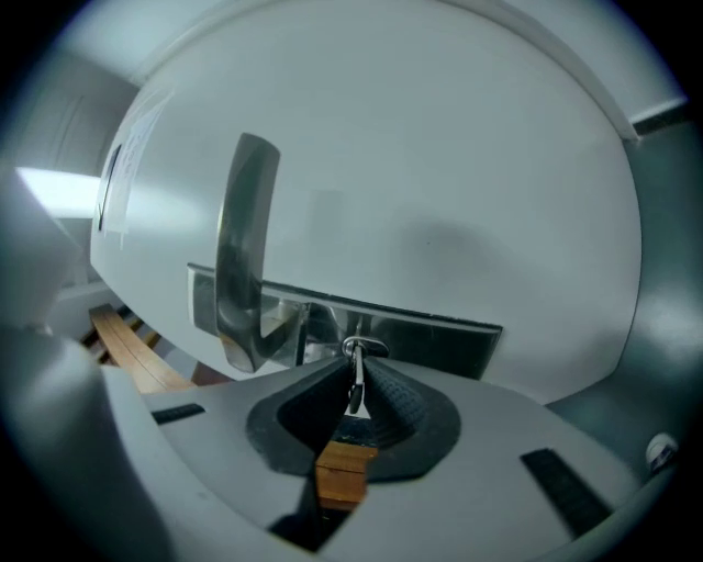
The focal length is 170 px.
* **depth reading for the lock cylinder located at (366, 349):** 127 mm
* **distance from camera to pixel (442, 231):** 118 mm
* **pixel (343, 168) depth from viewpoint:** 118 mm
* **pixel (501, 258) depth estimate:** 116 mm
* **depth at pixel (344, 204):** 121 mm
* **pixel (227, 235) or pixel (476, 218) in front:** pixel (227, 235)
* **distance from pixel (227, 235) to the lock cylinder located at (366, 349):** 120 mm
